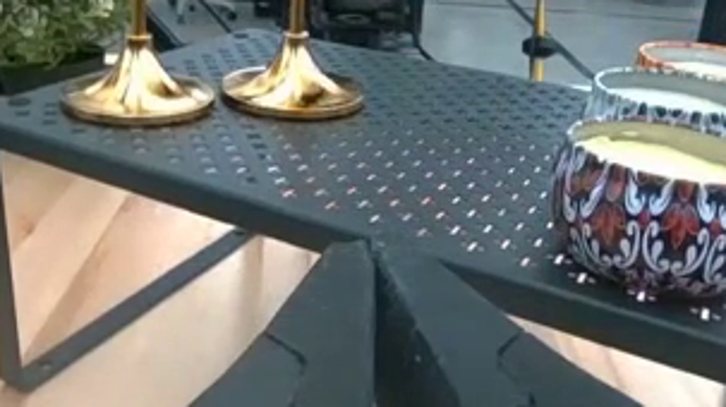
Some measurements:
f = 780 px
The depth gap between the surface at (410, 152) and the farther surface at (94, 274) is 5.9 inches.
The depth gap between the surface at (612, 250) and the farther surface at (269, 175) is 2.3 inches.
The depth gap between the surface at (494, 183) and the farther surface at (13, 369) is 2.8 inches.
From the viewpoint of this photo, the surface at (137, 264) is 18.8 inches away.
